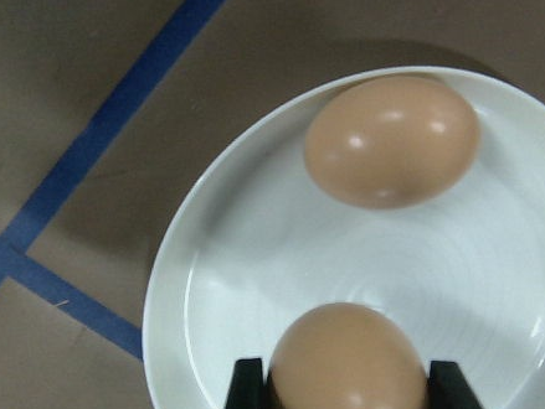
what is distance between the brown egg at [349, 400] and the surface at [263, 246]
3.5 in
What's the distance to the brown egg at [349, 400] from the camera position?
5.1 in
The surface at [135, 368] or the surface at [368, 388]: which one is nearer the camera?
the surface at [368, 388]
I want to know how far the surface at [423, 20] is from the surface at [368, 388].
5.3 in
Please determine how far apart the surface at [381, 373] and the surface at [349, 53] are.
4.6 in
How far from the camera would you say the surface at [381, 373] is?
5.3 in
Guess how far the surface at [349, 53] is from the lens.
8.0 in
Work out how far the surface at [94, 290] is from the camera's viewpoint.
8.3 in
